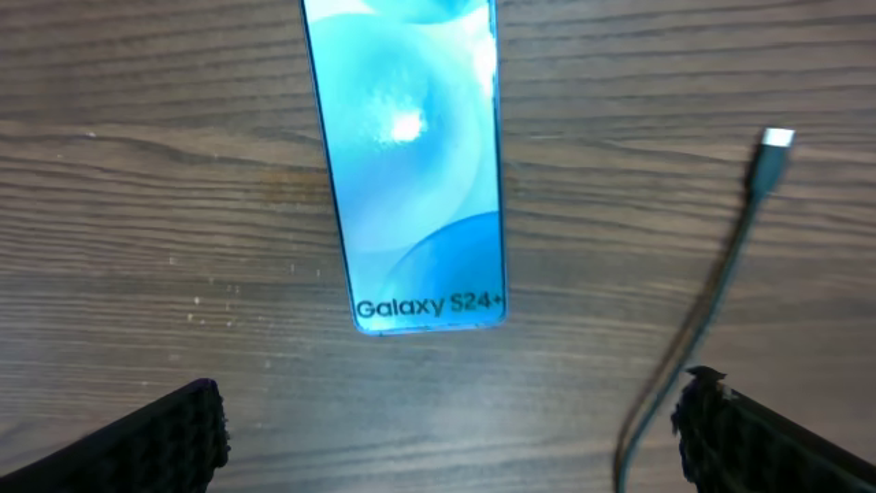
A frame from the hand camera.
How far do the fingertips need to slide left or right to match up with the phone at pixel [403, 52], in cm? 1.4 cm left to line up with the phone at pixel [403, 52].
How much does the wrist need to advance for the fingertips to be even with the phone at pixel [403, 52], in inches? Around 4.8 in to go.
